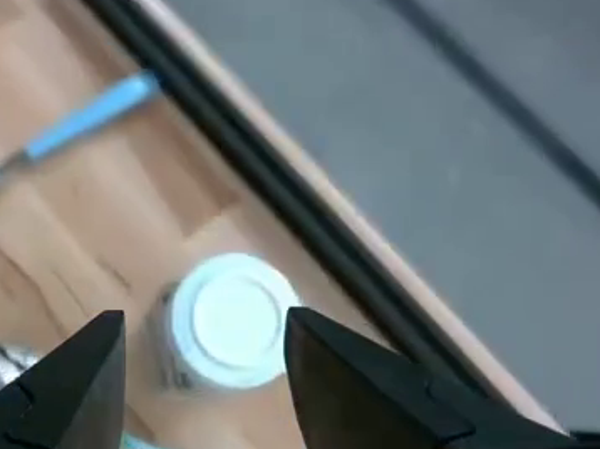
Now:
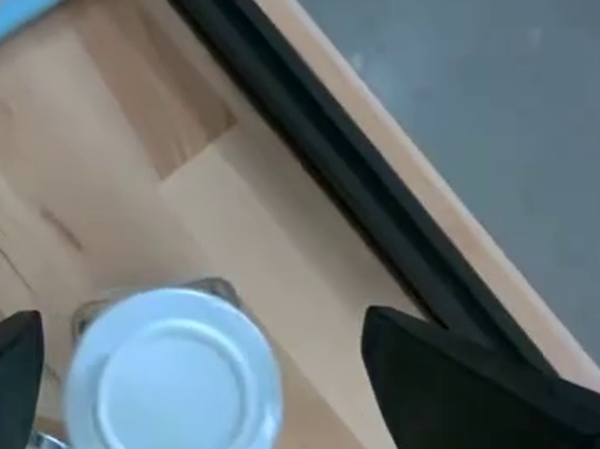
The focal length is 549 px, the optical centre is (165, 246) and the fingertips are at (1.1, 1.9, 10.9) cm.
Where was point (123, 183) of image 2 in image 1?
[158, 241]
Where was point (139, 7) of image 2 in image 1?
[170, 122]
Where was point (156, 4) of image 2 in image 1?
[180, 120]
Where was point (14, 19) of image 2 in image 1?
[80, 127]
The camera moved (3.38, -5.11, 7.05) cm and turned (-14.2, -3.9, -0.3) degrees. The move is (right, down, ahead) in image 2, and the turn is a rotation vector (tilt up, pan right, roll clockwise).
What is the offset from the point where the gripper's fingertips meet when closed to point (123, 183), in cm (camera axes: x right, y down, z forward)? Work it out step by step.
Match in image 1: (158, 241)
Lens distortion: small
Without the rotation = (158, 241) rotated by (14.2, 3.9, 0.3) degrees = (196, 102)
Parallax in y = 102 - 183 = -81 px
Pixels from centre = 102 - 246 = -144 px
Depth = (focal length · move down - pixels from centre · move ahead) / parallax = (549 · (-5.11) - (-144) · 7.05) / (-81) = (-2805.39 - (-1015.2)) / (-81) = -1790.19 / (-81) = 22.1 cm
Right of the camera = (x - centre x) · depth / focal length = (123 - 165) · 22.1 / 549 = -1.7 cm
Down from the camera = (y - centre y) · depth / focal length = (183 - 246) · 22.1 / 549 = -2.5 cm
Offset = (right, down, depth) - fingertips = (-1.7, -2.5, 22.1) - (1.1, 1.9, 10.9) = (-2.8, -4.4, 11.2) cm
Between the fingers? no
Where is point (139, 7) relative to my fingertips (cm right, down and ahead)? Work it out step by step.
Match in image 1: (170, 122)
Lens distortion: small
Without the rotation = (170, 122) rotated by (14.2, 3.9, 0.3) degrees = (211, -33)
Parallax in x = 211 - 139 = 72 px
Pixels from centre = 211 - 165 = 46 px
Depth = (focal length · move right - pixels from centre · move ahead) / parallax = (549 · 3.38 - 46 · 7.05) / 72 = (1855.62 - 324.3) / 72 = 1531.32 / 72 = 21.3 cm
Right of the camera = (x - centre x) · depth / focal length = (139 - 165) · 21.3 / 549 = -1.0 cm
Down from the camera = (y - centre y) · depth / focal length = (7 - 246) · 21.3 / 549 = -9.3 cm
Offset = (right, down, depth) - fingertips = (-1.0, -9.3, 21.3) - (1.1, 1.9, 10.9) = (-2.1, -11.2, 10.4) cm
Between the fingers? no
